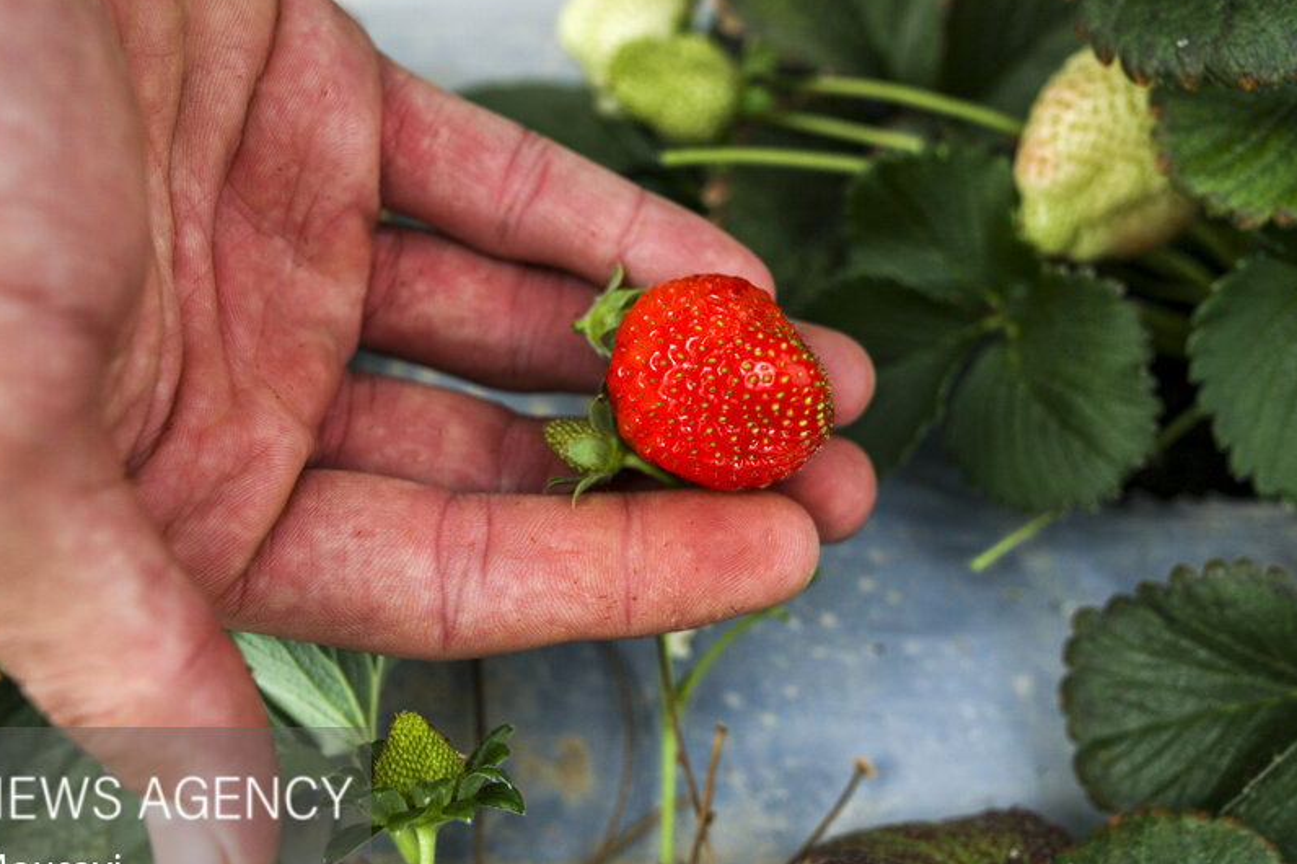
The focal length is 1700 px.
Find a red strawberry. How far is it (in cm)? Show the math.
Position in the image: (716, 383)
Opposite edges: (626, 312), (808, 457)
Apparent size = √((808 − 626)² + (457 − 312)²) = 233 px
Physical size ≈ 3.0 cm
Depth = focal length × physical size ÷ apparent size = 1700 × 3.0 ÷ 233 = 21.9 cm
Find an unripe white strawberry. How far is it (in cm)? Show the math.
Position in the image: (1095, 168)
Opposite edges: (1071, 56), (1115, 256)
Apparent size = √((1115 − 1071)² + (256 − 56)²) = 205 px
Physical size ≈ 3.3 cm
Depth = focal length × physical size ÷ apparent size = 1700 × 3.3 ÷ 205 = 27.4 cm
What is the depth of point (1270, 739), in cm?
24.9
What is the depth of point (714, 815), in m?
0.263
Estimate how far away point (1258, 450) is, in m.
0.256
